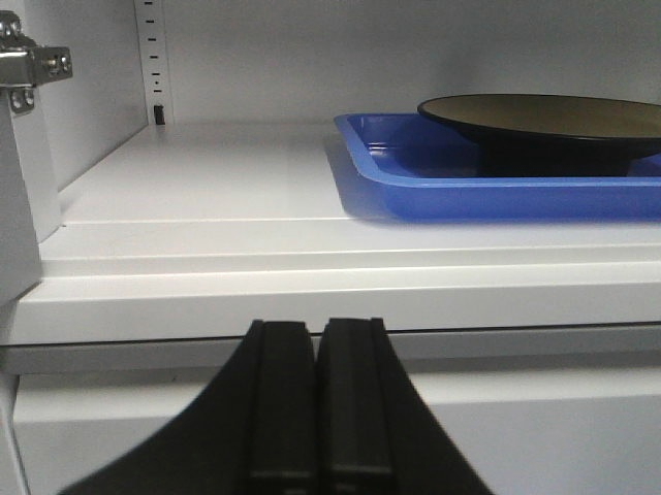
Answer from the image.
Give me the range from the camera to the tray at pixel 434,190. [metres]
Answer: 0.302m.
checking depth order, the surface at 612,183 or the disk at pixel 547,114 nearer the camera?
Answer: The surface at 612,183, by the look of it.
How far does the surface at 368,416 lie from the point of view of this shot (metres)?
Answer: 0.079m or so.
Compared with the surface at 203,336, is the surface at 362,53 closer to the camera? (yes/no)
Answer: no
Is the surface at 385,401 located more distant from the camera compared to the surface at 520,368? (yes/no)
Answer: no
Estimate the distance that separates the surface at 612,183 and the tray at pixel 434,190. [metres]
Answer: It comes to 0.108m.
